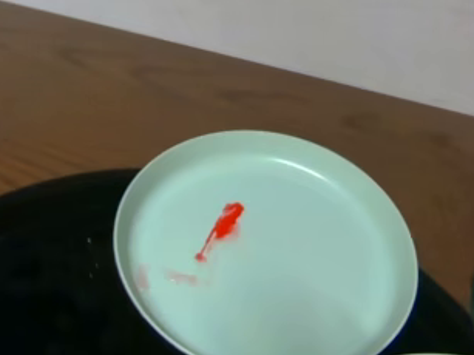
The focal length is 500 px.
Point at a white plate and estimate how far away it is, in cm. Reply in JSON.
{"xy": [286, 311], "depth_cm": 28.9}
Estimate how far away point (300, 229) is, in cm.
33.7
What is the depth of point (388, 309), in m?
0.287
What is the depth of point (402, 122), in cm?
54.5
